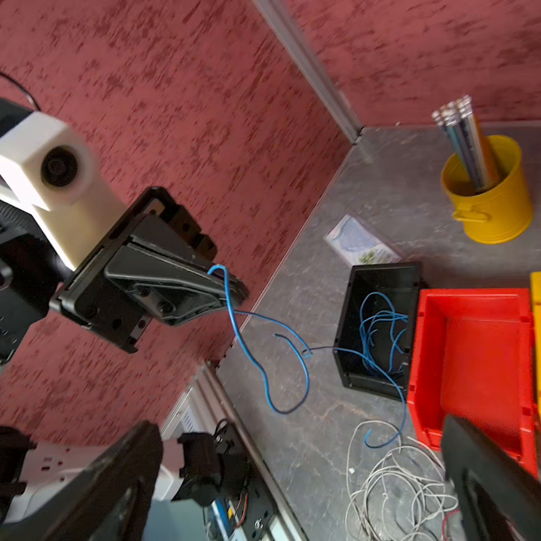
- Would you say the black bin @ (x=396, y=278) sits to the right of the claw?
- Yes.
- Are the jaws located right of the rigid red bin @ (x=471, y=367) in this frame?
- No.
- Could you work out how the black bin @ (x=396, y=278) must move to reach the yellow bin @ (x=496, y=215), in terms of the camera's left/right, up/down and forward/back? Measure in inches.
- Right: 4.2 inches, up: 3.3 inches, back: 3.3 inches.
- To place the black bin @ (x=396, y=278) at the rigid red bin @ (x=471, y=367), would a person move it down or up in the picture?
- Down.
